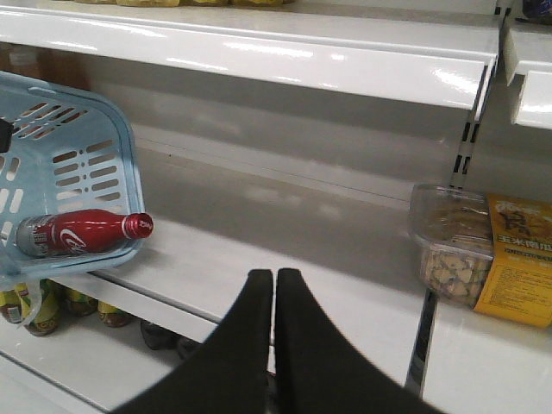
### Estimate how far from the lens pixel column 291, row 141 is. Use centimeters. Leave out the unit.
72.6

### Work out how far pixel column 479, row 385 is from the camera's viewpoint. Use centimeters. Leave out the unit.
39.8

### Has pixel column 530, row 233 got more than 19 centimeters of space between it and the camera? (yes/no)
yes

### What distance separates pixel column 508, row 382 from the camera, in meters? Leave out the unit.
0.403

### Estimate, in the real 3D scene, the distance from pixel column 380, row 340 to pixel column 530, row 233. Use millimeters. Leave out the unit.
197

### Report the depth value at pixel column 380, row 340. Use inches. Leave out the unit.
17.6

